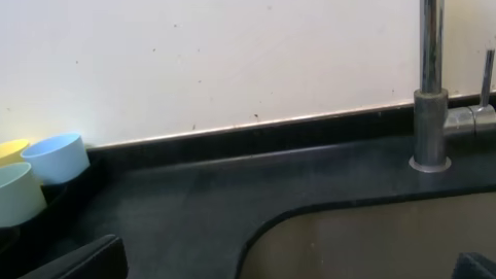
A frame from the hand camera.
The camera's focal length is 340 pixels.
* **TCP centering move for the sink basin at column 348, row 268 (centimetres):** right 6.6; down 24.2
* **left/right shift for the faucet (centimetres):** right 16.0
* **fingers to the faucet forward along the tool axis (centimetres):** 27.0
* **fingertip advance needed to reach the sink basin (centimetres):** 21.3
